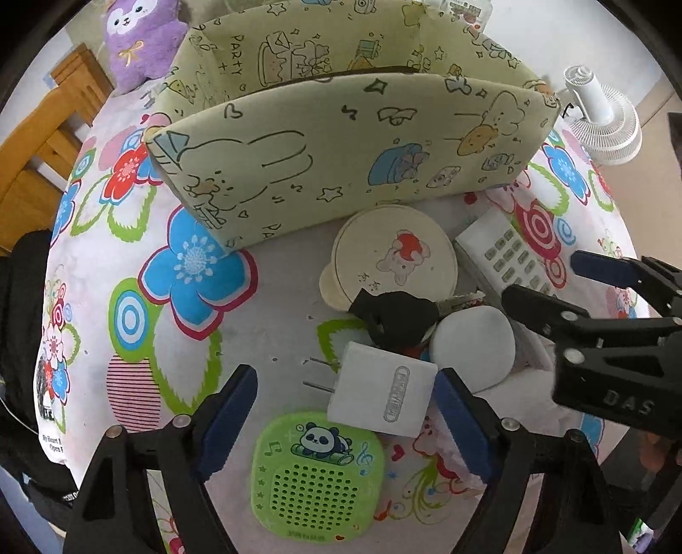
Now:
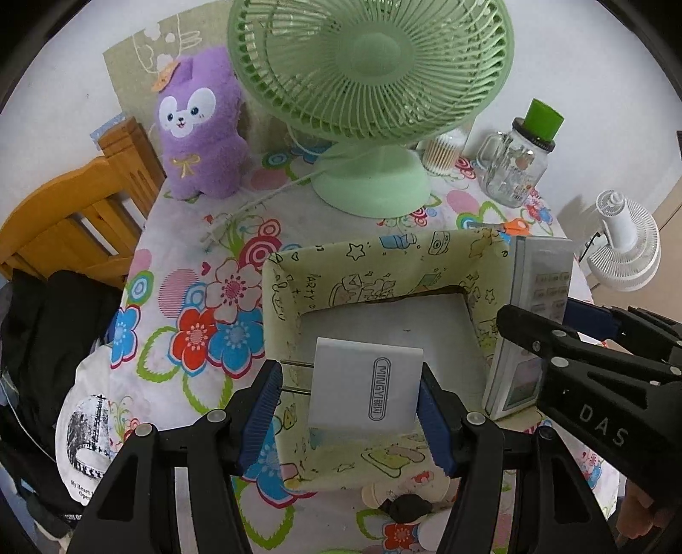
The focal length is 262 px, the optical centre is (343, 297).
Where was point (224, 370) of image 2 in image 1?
[150, 183]
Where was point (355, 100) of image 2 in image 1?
out of view
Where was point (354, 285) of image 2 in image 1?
[281, 47]
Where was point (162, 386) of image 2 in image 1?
[89, 232]
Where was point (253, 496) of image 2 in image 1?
[168, 328]
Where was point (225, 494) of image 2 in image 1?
on the gripper
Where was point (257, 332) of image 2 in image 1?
hidden
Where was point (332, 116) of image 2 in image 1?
out of view
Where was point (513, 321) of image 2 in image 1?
on the gripper
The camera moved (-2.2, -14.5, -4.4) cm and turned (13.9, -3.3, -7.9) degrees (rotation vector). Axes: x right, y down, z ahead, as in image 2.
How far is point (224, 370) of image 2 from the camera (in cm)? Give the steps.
Match in image 1: (150, 183)
Lens distortion: too large to triangulate
Estimated depth ≈ 23.0 cm
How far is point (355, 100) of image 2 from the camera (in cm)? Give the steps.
Match in image 1: out of view, so can't triangulate
Estimated depth ≈ 15.1 cm
